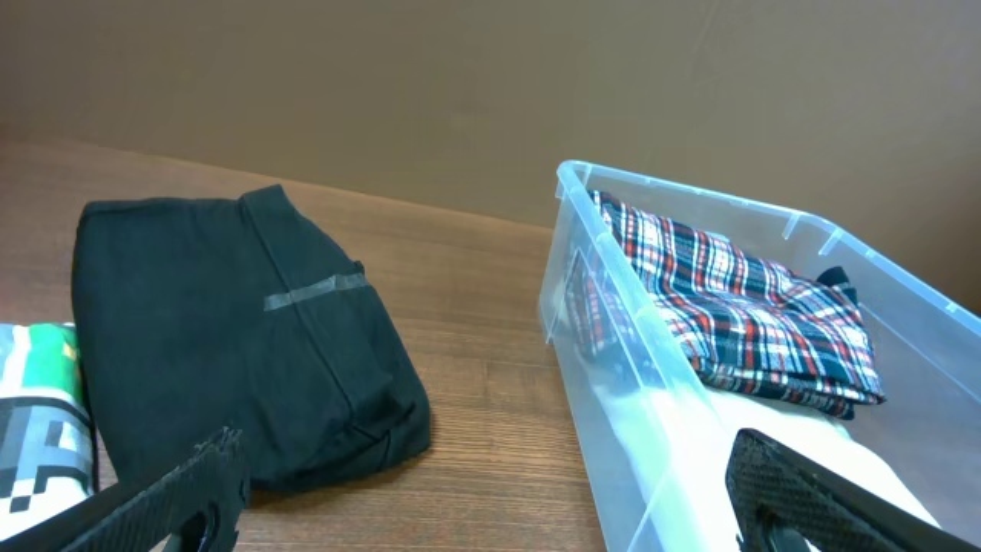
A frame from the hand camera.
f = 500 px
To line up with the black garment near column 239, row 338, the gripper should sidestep left.
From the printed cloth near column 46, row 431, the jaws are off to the right as seen in the photo.
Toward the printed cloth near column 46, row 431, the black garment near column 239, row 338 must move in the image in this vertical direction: down.
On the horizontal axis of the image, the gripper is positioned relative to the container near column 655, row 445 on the left.
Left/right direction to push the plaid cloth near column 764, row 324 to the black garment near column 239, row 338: left.
